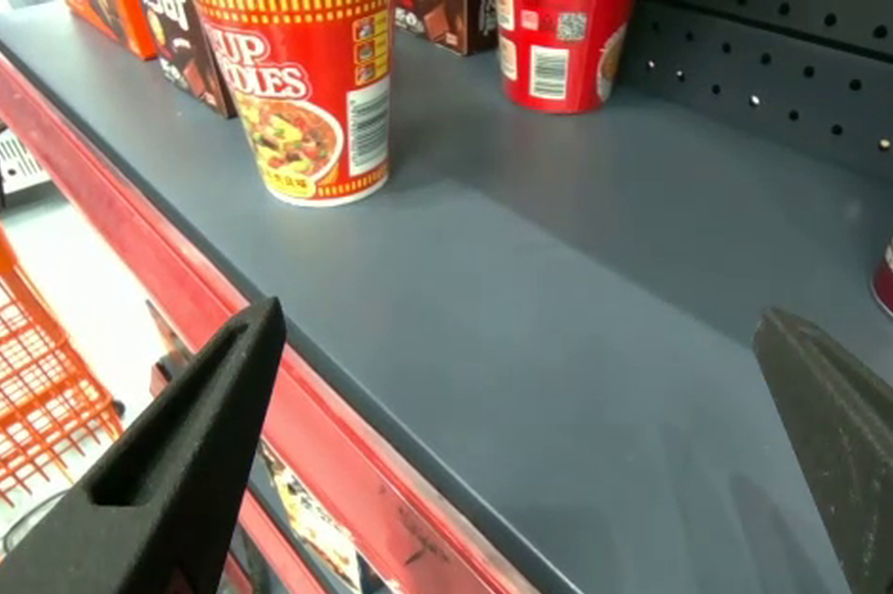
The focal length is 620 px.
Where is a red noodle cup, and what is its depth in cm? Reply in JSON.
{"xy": [560, 34], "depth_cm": 37.0}
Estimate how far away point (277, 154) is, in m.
0.309
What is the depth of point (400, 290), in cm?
28.8
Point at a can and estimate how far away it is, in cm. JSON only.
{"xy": [299, 48], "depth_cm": 26.5}
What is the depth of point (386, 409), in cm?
24.1
